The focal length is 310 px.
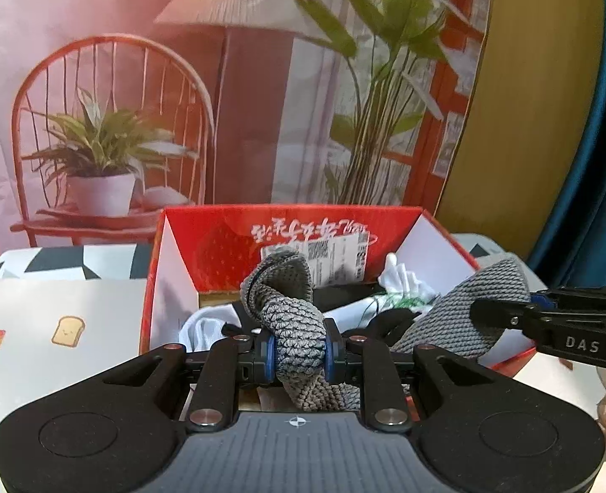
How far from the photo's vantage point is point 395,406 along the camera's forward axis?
65 millimetres

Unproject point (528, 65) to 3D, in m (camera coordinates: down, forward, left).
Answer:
(-0.375, 0.431, -0.469)

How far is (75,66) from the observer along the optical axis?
0.33m

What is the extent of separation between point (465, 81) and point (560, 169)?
316mm

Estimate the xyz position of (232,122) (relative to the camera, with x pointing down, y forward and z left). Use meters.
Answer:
(-0.208, 0.481, 0.117)

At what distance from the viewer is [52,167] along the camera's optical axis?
0.42 metres

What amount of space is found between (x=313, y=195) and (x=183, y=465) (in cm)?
58.2

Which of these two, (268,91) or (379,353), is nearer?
(379,353)

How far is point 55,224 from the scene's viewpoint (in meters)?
0.49

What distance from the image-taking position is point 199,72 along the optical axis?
0.41 meters

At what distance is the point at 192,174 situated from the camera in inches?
20.55

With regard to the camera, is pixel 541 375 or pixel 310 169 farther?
pixel 310 169

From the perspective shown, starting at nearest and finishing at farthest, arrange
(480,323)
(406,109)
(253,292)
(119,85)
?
(253,292) < (480,323) < (119,85) < (406,109)

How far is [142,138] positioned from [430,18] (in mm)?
553

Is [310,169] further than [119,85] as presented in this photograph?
Yes

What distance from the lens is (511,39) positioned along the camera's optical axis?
41.1 centimetres

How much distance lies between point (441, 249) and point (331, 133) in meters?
0.31

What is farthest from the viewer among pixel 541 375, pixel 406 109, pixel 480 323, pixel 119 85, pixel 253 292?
pixel 406 109

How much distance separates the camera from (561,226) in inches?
20.96

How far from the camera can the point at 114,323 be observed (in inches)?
12.16

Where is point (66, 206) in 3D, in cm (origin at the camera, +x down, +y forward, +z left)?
(-8.0, 47.6, 46.3)

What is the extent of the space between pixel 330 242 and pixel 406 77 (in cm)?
36.7

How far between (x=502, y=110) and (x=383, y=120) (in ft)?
0.88
